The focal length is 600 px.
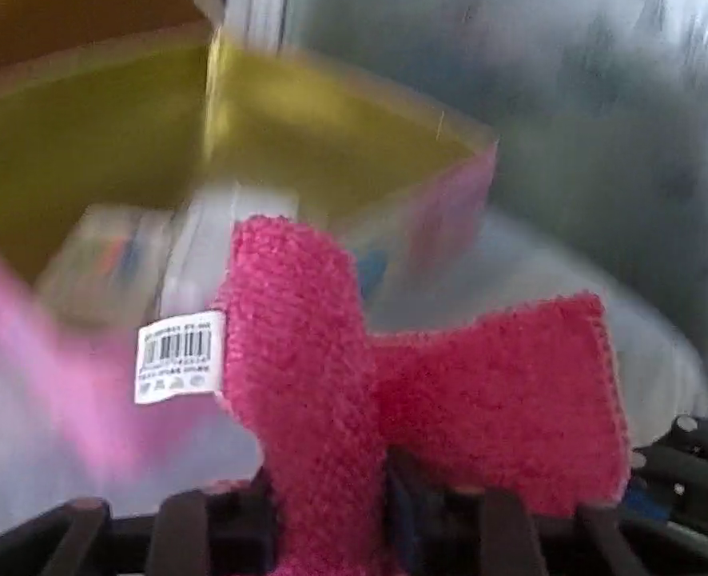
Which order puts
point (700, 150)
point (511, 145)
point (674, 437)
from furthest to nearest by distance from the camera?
point (511, 145)
point (700, 150)
point (674, 437)

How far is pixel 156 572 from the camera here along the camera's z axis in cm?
7.1

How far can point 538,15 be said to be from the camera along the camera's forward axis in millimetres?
446

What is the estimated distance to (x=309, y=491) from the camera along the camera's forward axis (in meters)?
0.106

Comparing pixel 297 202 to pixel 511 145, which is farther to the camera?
pixel 511 145

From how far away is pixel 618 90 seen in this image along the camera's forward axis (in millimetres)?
431

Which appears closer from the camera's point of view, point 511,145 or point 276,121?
point 276,121

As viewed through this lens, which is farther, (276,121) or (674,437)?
(276,121)

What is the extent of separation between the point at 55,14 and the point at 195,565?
1.785 feet

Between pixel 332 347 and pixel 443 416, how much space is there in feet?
0.095

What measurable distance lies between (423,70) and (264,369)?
1.606ft

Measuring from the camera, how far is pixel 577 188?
0.494 metres

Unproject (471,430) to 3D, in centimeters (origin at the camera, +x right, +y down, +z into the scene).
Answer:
(2.5, 3.0, 12.6)

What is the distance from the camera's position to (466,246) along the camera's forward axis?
1.150ft

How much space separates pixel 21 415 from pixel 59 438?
2.2cm

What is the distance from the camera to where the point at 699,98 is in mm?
389

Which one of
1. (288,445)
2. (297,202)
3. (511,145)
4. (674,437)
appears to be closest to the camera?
(288,445)

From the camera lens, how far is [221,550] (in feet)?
0.292

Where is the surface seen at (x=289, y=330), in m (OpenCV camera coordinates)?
(-0.013, 0.009, 0.122)

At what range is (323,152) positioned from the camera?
41.7 cm

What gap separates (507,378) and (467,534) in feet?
0.152

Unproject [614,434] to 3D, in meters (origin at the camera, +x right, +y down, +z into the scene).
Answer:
(0.058, 0.032, 0.121)
